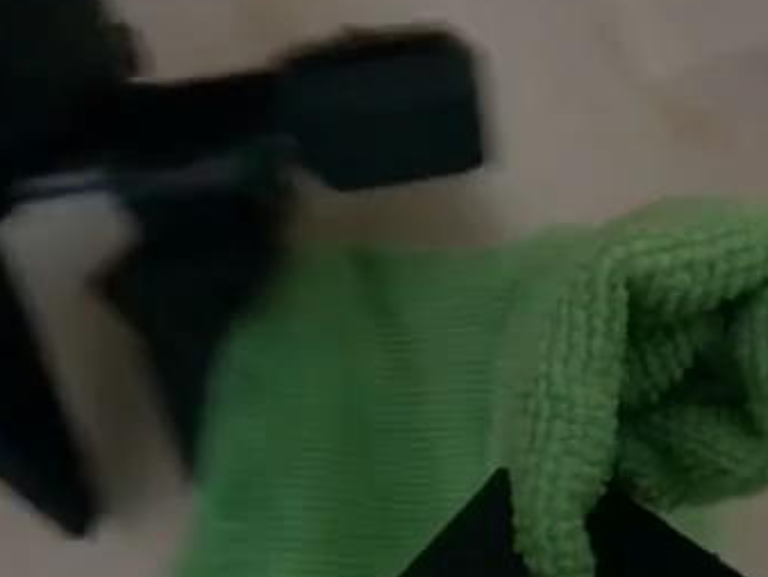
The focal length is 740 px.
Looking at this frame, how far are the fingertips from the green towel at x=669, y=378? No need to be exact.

It measures 3 centimetres.

